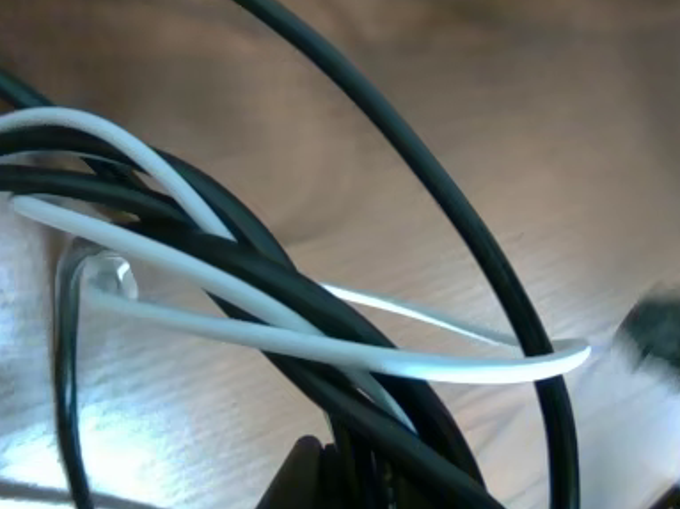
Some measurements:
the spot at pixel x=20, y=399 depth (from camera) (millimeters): 146
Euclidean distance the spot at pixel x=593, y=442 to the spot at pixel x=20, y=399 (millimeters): 343
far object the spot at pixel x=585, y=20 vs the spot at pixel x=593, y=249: spot at pixel x=593, y=249
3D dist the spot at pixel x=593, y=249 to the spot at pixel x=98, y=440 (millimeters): 250
